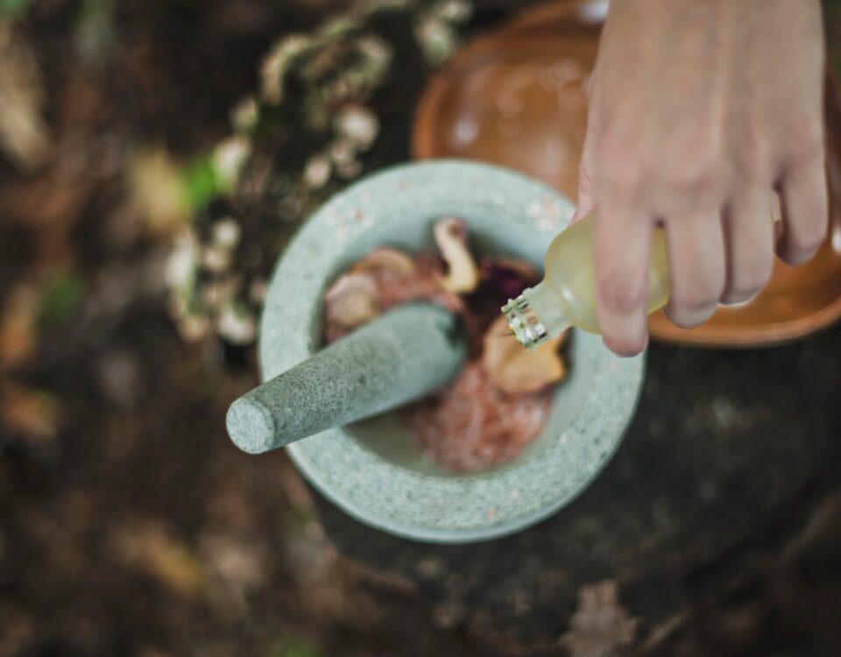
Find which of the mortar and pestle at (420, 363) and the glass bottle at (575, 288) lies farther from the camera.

The mortar and pestle

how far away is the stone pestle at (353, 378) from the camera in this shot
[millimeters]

Around 388 millimeters

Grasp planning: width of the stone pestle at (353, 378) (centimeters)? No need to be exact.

Around 3 centimeters

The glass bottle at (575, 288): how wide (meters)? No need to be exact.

Around 0.03 meters

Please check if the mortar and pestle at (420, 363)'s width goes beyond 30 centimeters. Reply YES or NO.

NO

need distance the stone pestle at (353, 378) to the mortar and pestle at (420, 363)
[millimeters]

Around 48 millimeters

